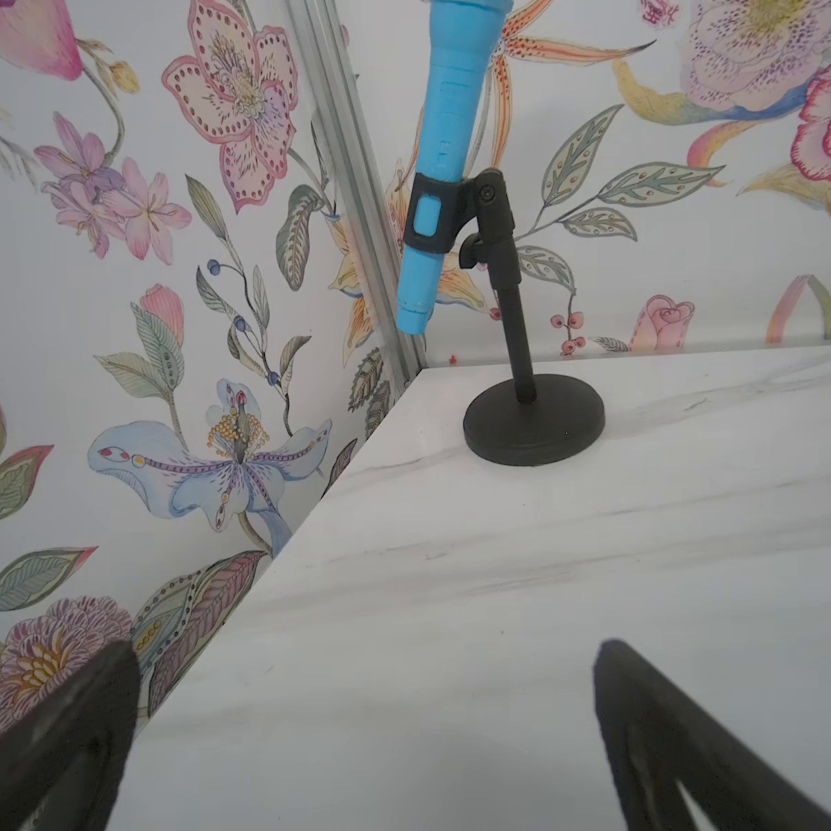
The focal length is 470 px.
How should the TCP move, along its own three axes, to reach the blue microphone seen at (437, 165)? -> right 1.7 in, up 3.2 in, forward 10.9 in
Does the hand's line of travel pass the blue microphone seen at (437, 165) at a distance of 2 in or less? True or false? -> false
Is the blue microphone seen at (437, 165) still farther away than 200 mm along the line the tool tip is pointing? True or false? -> true
